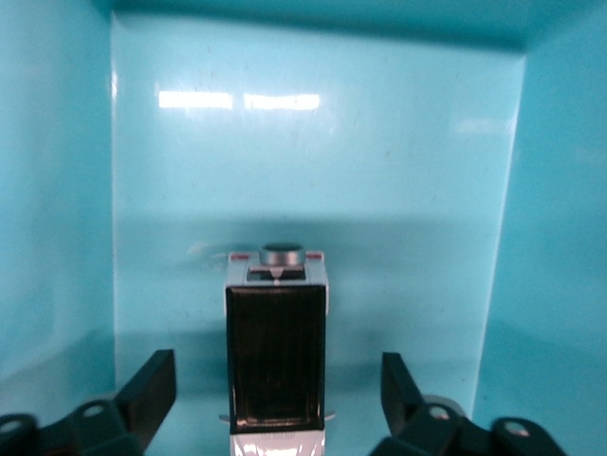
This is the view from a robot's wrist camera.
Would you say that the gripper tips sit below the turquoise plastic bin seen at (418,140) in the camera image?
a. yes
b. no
a
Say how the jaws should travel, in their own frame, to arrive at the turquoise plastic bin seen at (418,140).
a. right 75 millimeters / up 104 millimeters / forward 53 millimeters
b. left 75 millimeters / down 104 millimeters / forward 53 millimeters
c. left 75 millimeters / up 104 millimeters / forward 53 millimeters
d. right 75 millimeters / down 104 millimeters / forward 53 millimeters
a
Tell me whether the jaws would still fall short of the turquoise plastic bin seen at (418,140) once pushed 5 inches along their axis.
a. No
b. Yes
a
